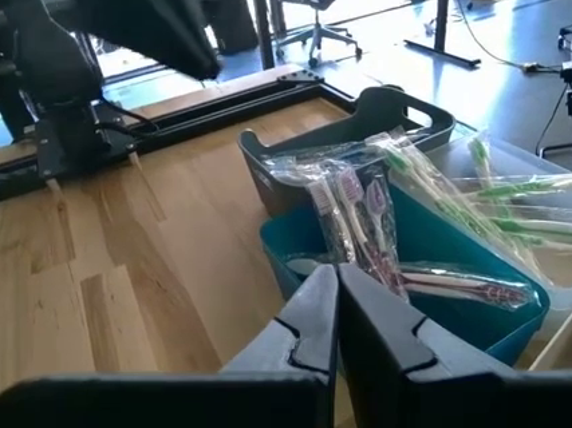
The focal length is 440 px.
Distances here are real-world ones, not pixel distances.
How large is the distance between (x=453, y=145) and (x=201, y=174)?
0.307 meters

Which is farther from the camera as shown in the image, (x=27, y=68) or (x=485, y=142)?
(x=27, y=68)

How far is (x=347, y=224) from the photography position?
0.338 metres

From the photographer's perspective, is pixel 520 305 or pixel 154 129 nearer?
pixel 520 305

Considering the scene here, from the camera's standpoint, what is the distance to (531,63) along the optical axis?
2812 millimetres

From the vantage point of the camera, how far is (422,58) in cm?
316.9

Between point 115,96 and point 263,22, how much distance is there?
54.47 inches

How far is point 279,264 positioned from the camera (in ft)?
1.074

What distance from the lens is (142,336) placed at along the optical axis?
0.363 m

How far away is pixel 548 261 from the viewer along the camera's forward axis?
341 mm

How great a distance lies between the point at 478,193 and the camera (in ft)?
1.249

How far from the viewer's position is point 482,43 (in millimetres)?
3229

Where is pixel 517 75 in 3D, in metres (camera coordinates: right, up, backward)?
(1.501, 0.898, -2.720)

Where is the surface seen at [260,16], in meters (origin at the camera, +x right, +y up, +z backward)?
(-0.145, 1.138, -2.468)

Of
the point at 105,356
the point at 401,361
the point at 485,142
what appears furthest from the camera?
the point at 485,142

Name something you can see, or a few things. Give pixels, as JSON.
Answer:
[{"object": "dark grey bin", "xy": [401, 117]}]

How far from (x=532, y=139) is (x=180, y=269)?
2179 millimetres

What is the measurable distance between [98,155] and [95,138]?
0.024m
